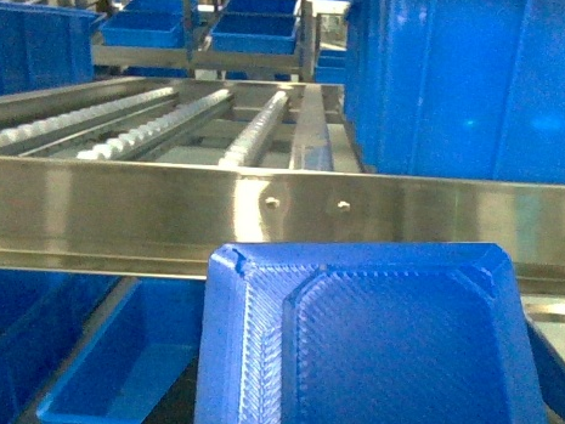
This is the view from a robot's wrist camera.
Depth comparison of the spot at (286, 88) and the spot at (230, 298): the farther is the spot at (286, 88).
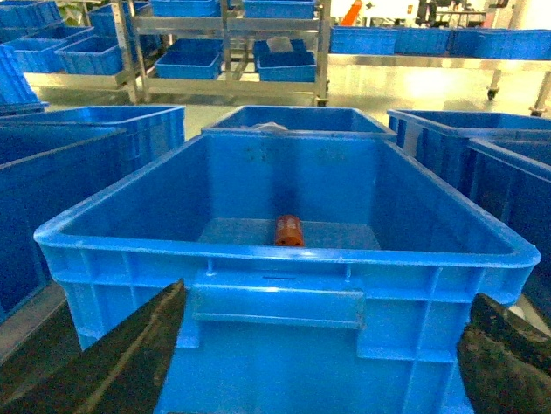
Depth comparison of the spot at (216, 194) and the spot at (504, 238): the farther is the spot at (216, 194).
